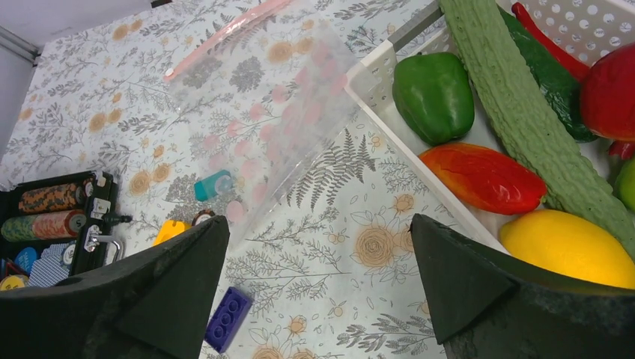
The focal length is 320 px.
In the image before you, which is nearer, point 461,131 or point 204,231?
point 204,231

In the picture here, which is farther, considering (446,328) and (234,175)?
(234,175)

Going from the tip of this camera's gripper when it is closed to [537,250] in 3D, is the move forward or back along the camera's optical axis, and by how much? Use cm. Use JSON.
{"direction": "forward", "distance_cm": 9.3}

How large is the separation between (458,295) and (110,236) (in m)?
0.486

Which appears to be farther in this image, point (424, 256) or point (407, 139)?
point (407, 139)

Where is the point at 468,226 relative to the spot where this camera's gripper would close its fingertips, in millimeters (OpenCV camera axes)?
(132, 21, 137)

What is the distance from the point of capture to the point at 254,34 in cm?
50.9

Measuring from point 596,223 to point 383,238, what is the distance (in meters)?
0.179

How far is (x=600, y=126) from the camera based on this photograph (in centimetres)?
24.9

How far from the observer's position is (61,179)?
49.4cm

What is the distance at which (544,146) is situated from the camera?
26.9 centimetres

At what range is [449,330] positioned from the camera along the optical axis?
10.7 cm

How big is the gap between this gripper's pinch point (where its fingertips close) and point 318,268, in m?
0.221

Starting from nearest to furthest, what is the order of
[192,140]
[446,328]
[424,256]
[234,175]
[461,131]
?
[446,328], [424,256], [461,131], [234,175], [192,140]

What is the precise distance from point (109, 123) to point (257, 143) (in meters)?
0.310

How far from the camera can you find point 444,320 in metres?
0.112

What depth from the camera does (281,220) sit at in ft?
1.283

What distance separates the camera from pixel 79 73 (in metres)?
0.641

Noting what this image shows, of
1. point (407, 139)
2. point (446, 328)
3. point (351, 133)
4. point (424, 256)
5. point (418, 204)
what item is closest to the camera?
point (446, 328)

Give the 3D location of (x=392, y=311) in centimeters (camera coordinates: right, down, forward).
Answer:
(7.1, 12.7, 31.9)

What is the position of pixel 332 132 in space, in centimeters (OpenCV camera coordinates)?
(1.4, -6.4, 40.6)

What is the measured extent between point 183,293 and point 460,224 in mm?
284

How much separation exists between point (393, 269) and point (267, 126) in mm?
248

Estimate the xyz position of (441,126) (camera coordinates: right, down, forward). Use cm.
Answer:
(11.5, -5.5, 30.7)

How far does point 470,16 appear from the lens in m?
0.280

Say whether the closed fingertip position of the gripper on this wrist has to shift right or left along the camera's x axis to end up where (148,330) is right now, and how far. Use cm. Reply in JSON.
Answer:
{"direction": "left", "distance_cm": 4.4}

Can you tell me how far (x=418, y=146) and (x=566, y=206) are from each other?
14.7cm
